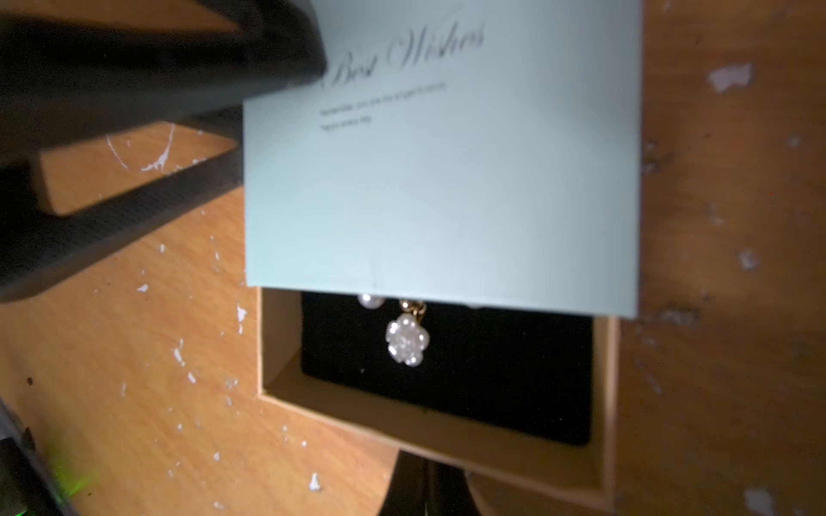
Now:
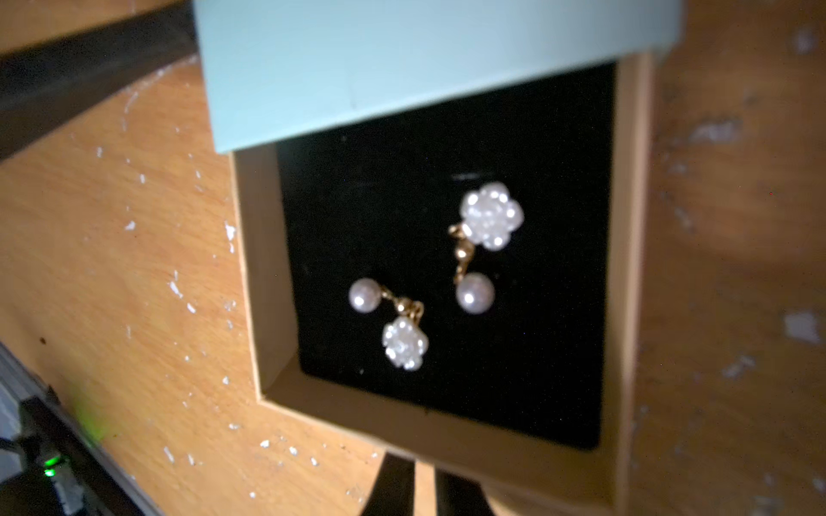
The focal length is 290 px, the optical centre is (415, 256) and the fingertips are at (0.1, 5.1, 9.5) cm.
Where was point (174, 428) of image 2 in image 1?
[155, 497]
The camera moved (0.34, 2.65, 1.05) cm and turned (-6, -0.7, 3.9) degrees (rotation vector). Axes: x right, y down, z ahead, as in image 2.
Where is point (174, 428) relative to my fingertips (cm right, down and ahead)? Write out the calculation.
In image 1: (155, 497)
Lens distortion: small, but non-square pixels can throw off triangulation
Depth ≈ 17.7 cm
Right of the camera ≈ -14.8 cm
Down from the camera ≈ 9.8 cm
From the fingertips = (right, down, depth) - fingertips = (-14.8, 9.8, 17.7) - (0.1, 5.1, 9.5) = (-14.9, 4.7, 8.2) cm
Between the fingers? no
